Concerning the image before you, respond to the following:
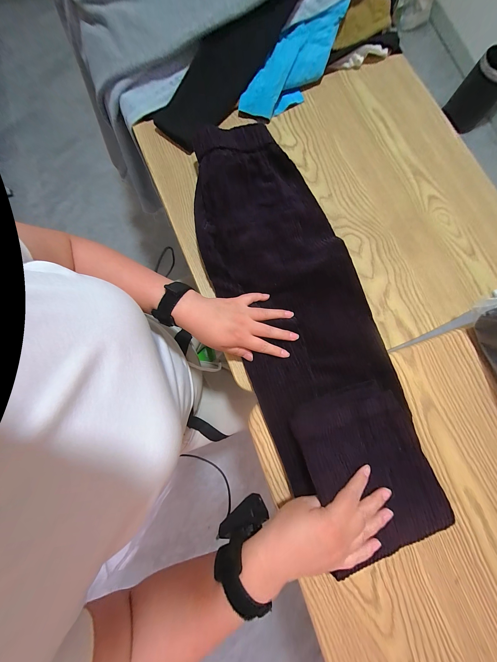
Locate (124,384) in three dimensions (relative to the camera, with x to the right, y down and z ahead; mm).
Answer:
(-122, 53, 214)

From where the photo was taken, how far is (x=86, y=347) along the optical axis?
0.195 m

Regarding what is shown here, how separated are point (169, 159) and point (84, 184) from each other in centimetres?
117.4

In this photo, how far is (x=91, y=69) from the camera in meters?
0.440

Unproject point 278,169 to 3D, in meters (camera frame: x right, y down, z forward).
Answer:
(0.052, -0.280, 0.378)

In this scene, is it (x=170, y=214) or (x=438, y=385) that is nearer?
(x=438, y=385)

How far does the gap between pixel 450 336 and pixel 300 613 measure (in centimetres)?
135.1

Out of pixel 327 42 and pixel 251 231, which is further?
pixel 327 42

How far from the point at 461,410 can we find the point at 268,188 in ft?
1.550

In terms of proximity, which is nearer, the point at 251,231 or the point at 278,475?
the point at 278,475

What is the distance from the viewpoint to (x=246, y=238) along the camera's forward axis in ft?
1.162

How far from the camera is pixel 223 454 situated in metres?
0.980

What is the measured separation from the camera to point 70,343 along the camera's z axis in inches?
7.34

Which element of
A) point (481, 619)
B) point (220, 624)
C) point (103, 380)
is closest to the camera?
point (103, 380)

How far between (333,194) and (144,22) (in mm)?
431

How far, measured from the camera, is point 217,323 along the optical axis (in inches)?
12.04

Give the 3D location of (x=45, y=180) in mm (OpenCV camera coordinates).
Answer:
(-1144, -847, 1230)

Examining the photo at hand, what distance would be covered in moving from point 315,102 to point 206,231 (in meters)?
0.367

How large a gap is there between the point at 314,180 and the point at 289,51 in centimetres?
26.6

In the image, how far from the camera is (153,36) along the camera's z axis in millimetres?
375

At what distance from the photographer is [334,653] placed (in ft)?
0.936

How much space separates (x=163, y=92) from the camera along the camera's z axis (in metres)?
0.422

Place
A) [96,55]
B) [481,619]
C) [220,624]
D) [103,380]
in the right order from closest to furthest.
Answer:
[103,380] → [220,624] → [481,619] → [96,55]
